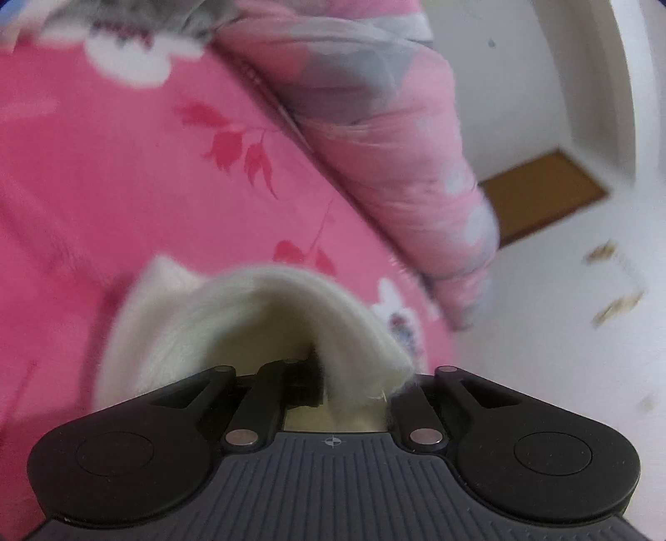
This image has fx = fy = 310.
Question: Would the spot at pixel (x=308, y=152) be more than 70 centimeters from the camera in this shot? True or false?
Answer: false

Question: Work out how far the spot at pixel (x=560, y=371) is from the camera's viewpoint.
Answer: ~126.0 centimeters

Question: From the camera, how far is the spot at pixel (x=463, y=352)?
Answer: ~169.5 centimeters

